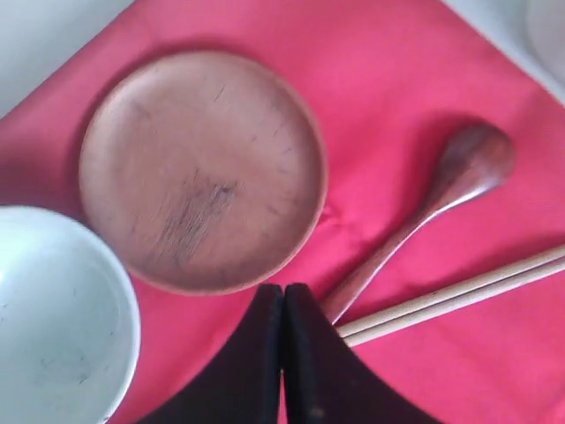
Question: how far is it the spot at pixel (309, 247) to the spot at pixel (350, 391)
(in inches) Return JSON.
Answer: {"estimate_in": 7.7}

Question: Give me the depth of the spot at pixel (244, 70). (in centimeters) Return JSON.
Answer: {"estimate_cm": 27.1}

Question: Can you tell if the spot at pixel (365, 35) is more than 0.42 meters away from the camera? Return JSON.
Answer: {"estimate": false}

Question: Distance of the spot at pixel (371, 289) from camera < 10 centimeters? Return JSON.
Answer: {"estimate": false}

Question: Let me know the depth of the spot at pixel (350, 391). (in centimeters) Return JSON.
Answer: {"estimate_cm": 6.9}

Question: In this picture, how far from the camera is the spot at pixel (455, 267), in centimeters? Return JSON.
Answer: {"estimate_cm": 26.1}

